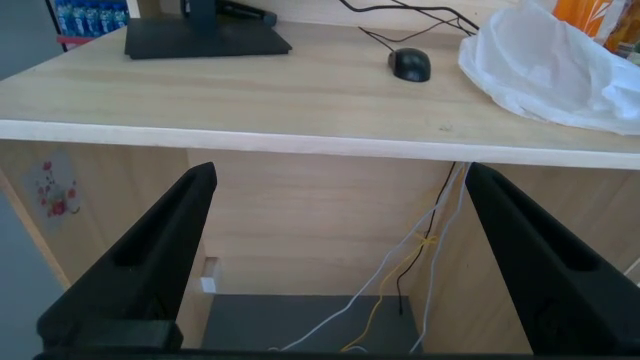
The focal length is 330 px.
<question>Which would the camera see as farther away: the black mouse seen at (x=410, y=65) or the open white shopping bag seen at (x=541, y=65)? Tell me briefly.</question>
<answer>The black mouse, by depth.</answer>
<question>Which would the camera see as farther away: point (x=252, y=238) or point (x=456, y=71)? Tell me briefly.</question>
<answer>Point (x=252, y=238), by depth.</answer>
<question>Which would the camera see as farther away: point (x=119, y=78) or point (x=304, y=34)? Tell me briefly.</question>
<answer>Point (x=304, y=34), by depth.</answer>
